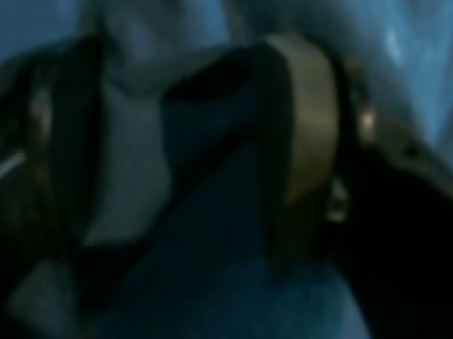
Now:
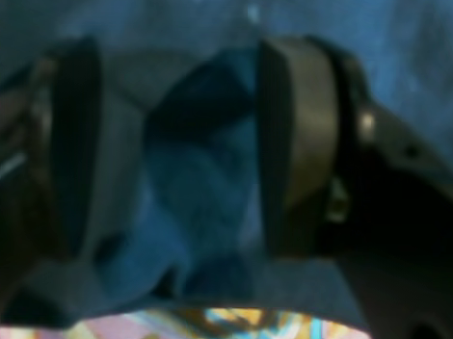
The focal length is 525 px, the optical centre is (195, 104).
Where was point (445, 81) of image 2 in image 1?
hidden
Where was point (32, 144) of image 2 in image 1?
on the gripper
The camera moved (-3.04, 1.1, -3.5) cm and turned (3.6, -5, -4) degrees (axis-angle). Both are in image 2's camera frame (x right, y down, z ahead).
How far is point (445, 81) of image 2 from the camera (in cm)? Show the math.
In image 1: hidden, so can't triangulate
Depth by eye ≈ 16.8 cm
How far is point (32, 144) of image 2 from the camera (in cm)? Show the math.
In image 1: it moves with the camera, so can't triangulate
Depth by eye ≈ 8.4 cm
